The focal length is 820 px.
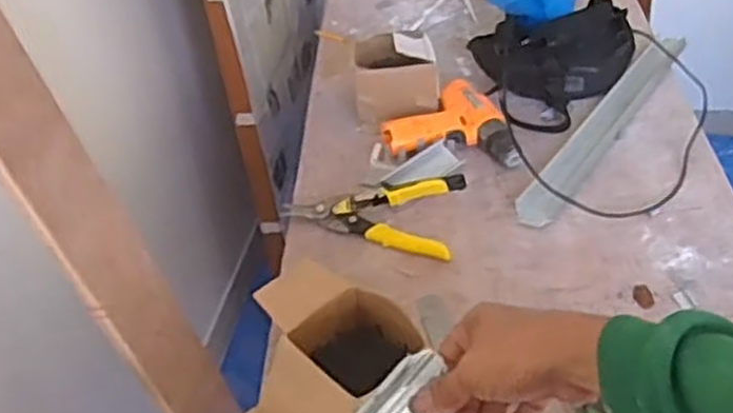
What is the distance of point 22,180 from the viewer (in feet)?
2.660

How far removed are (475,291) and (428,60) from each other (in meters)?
0.380

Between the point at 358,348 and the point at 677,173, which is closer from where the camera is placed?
the point at 358,348

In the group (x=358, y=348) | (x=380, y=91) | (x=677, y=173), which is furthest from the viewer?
(x=380, y=91)

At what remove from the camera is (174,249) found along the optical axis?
158.9 cm

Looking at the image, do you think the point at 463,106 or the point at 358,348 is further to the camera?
the point at 463,106

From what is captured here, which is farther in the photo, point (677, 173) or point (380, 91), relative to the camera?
point (380, 91)

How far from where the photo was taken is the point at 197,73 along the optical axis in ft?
5.200

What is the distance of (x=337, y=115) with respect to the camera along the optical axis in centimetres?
126.1

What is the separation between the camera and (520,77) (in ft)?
3.918

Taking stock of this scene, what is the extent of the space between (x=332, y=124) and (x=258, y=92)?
269mm

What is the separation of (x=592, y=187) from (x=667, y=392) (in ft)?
2.234

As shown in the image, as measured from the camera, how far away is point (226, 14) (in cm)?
132.4

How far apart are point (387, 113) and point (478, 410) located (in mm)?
665

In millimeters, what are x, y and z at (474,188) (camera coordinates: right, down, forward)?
(148, -25, 1103)

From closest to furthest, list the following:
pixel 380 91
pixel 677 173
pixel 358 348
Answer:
pixel 358 348
pixel 677 173
pixel 380 91

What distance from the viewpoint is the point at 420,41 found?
1.216 metres

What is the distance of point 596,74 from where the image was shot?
4.000 ft

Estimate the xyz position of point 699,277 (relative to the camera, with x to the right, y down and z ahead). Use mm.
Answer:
(400, 87, 945)

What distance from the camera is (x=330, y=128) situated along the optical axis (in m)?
1.248

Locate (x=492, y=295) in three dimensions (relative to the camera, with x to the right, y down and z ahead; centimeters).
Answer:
(15.0, 10.4, 96.8)

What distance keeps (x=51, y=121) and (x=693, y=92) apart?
892 millimetres

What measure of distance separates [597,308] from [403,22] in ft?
2.353
